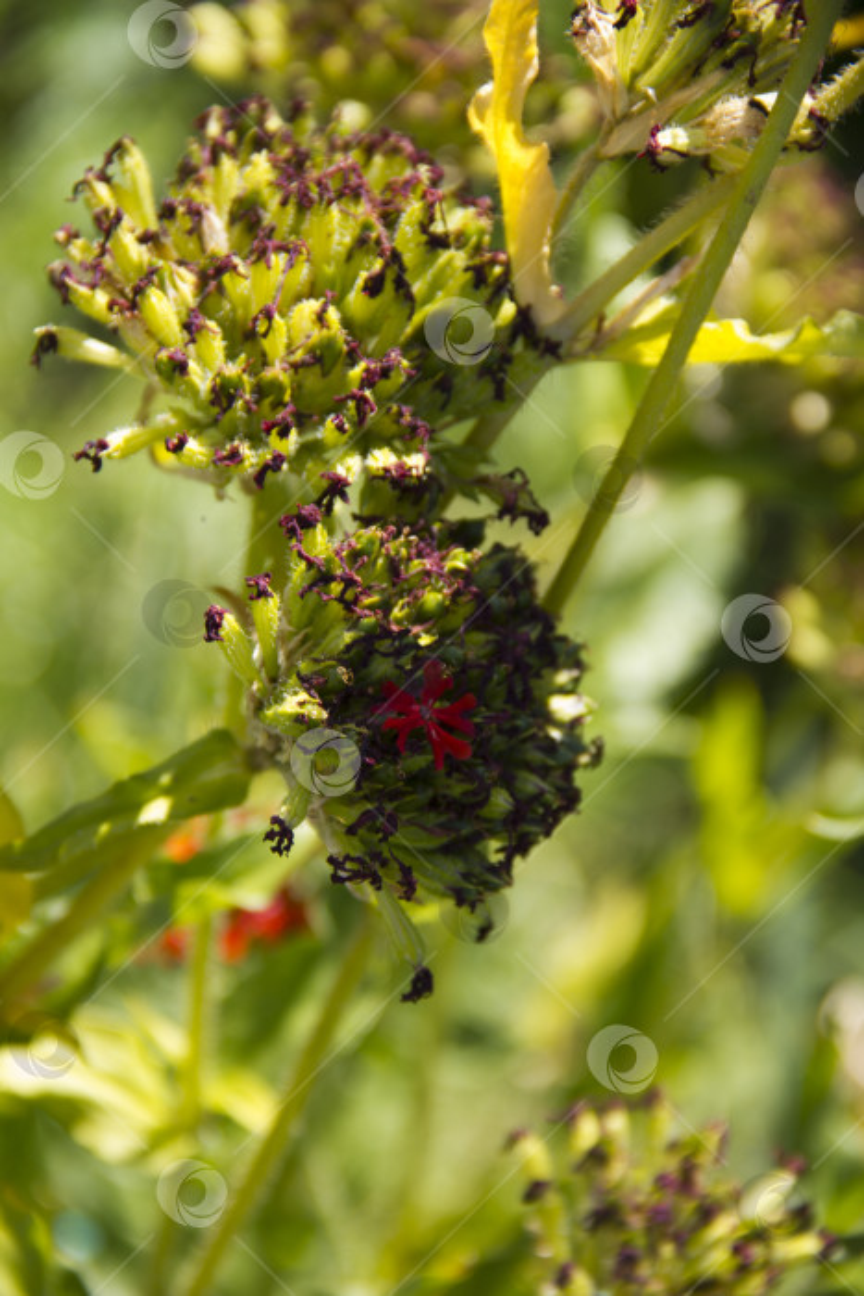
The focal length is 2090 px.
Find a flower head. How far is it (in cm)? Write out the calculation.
Location: (291, 300)
Opposite edges: (58, 263), (543, 345)
Apparent size = sqrt((543 - 58)^2 + (345 - 263)^2) = 492 px
Actual size: about 7.3 cm
Depth = focal length * actual size / apparent size = 2090 * 7.3 / 492 = 31.0 cm
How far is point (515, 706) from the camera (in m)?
0.303
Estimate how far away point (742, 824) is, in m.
0.442
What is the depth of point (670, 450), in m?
0.468
